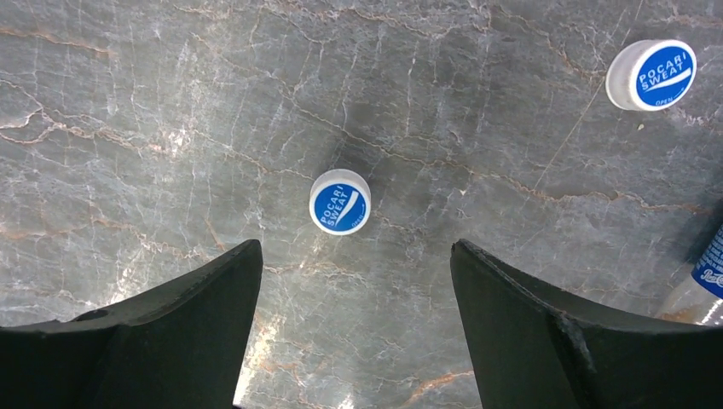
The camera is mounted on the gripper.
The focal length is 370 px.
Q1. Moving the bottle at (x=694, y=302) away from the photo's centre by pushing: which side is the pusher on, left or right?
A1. Left.

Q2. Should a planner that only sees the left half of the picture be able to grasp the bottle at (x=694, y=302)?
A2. No.

